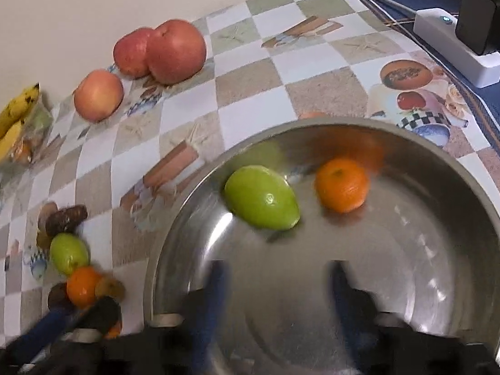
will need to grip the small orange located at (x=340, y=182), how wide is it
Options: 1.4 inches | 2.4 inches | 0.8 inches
1.4 inches
